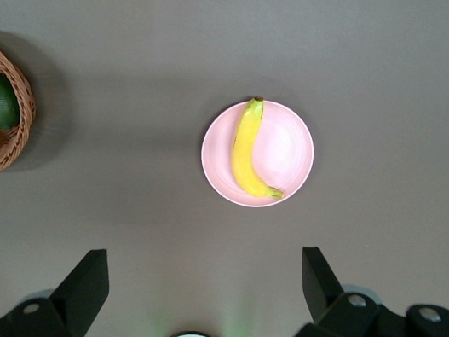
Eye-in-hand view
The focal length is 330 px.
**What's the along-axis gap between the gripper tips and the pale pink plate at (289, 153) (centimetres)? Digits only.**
42.7

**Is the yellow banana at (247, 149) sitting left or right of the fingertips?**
right

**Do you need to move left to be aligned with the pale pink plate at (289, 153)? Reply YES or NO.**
NO

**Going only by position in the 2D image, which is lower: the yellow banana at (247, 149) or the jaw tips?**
the jaw tips

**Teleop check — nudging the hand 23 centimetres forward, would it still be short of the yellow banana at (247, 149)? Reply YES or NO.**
YES

